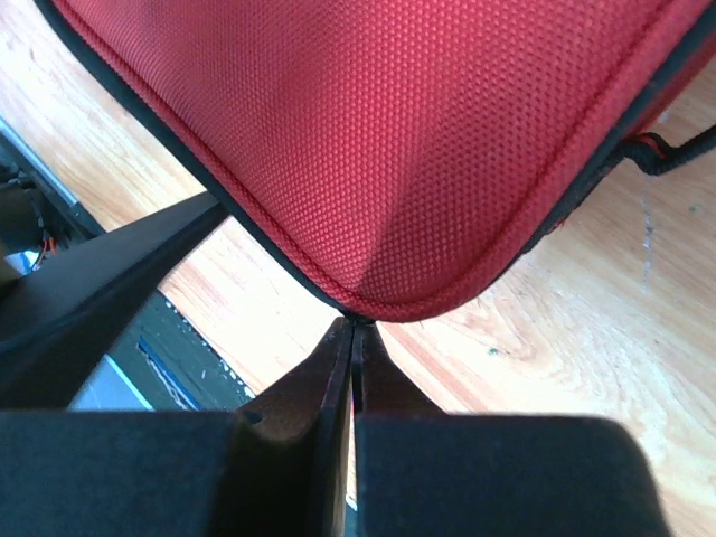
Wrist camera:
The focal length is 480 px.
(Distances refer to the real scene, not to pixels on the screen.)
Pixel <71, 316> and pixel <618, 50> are 13.5 cm apart.
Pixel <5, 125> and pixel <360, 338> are 50.3 cm apart.
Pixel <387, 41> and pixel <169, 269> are 8.7 cm apart.
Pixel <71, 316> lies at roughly 12.0 cm from the camera.
